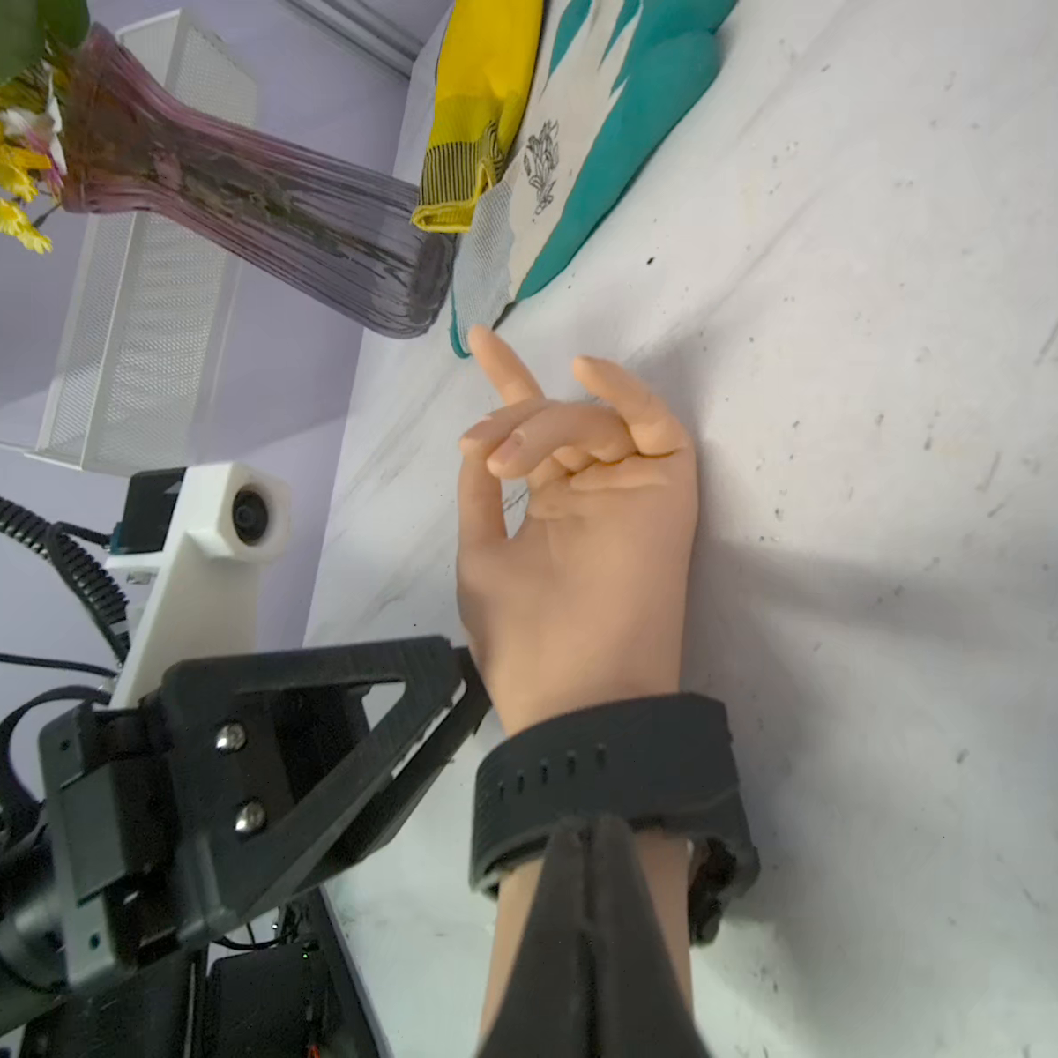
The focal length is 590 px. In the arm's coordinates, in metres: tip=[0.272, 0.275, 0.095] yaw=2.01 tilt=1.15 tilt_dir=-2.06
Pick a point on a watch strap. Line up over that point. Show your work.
Watch strap: at (601, 760)
Spot straight below the gripper: (859, 825)
Gap right in the image: about -0.029 m
Gap up in the image: about 0.014 m
Image right, in the arm's axes = (cos(yaw), sin(yaw)) = (cos(2.01), sin(2.01)) = (-0.425, 0.905)
Image up, in the arm's axes = (-sin(yaw), cos(yaw)) = (-0.905, -0.425)
Move = gap right * image right + gap up * image up = -0.029 * (-0.425, 0.905) + 0.014 * (-0.905, -0.425) = (0.000, -0.032) m
New position = tip + move = (0.272, 0.275) + (0.000, -0.032) = (0.272, 0.243) m
Distance to move = sqrt(0.000^2 + (-0.032)^2) = 0.032 m
Already lined up (within 0.02 m)? 0.032 >= 0.02, so no
